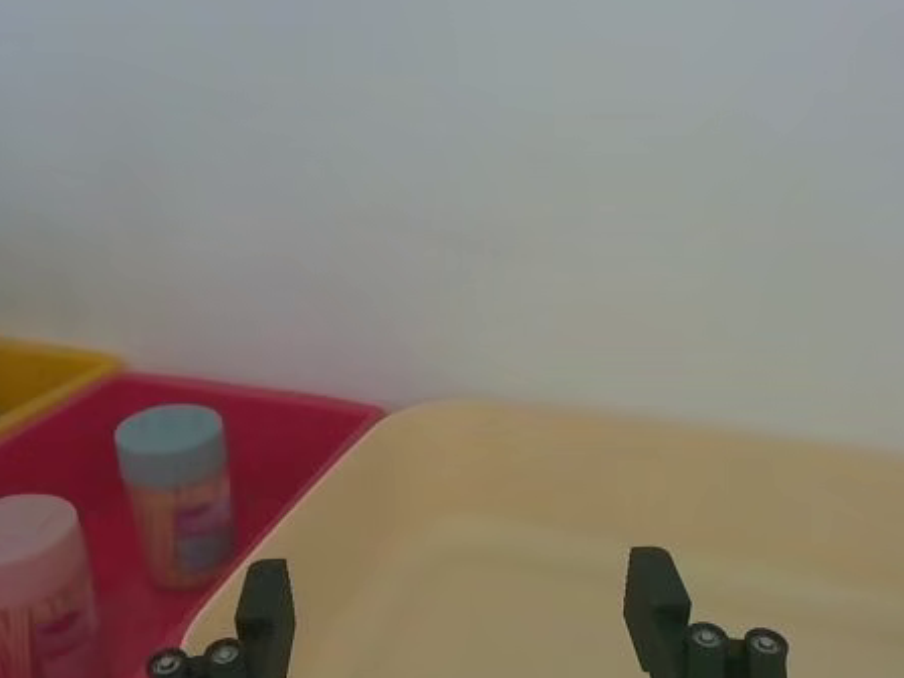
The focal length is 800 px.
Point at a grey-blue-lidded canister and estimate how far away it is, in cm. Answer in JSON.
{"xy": [170, 444], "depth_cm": 35.8}
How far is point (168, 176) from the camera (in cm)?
43.6
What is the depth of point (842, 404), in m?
0.355
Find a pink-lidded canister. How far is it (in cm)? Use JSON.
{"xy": [13, 551], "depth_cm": 28.2}
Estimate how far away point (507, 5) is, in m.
0.338
